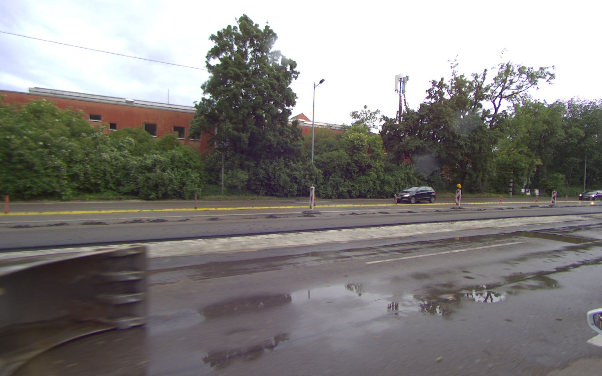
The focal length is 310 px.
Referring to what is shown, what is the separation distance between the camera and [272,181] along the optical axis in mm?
25829

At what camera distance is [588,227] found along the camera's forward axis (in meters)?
12.2

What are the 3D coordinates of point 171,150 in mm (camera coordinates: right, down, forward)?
(-9226, -2674, 21609)

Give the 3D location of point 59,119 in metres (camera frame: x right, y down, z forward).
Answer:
(-16.62, -4.62, 21.03)

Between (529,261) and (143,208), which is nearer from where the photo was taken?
(529,261)

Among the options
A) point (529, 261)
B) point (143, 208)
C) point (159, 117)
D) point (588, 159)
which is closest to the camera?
point (529, 261)

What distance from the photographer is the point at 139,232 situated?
8.35 meters

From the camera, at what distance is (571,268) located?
6106 mm

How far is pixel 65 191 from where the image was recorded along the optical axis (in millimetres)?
18600

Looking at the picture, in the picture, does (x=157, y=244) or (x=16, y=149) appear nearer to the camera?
(x=157, y=244)

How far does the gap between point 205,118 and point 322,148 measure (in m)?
10.7

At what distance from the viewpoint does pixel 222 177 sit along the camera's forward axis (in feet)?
81.5

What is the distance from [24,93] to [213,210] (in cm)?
2191

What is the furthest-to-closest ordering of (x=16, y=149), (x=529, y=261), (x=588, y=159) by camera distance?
(x=588, y=159), (x=16, y=149), (x=529, y=261)

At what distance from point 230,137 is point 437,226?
63.6ft

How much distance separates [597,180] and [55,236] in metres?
83.8

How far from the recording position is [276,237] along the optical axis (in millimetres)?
8683

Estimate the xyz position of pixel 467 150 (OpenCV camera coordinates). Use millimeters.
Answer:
(21469, -5027, 40504)

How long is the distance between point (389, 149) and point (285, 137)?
1468cm

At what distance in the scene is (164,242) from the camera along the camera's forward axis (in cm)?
758

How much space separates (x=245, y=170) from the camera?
25112mm

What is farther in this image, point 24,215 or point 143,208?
point 143,208

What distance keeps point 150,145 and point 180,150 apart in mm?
2239
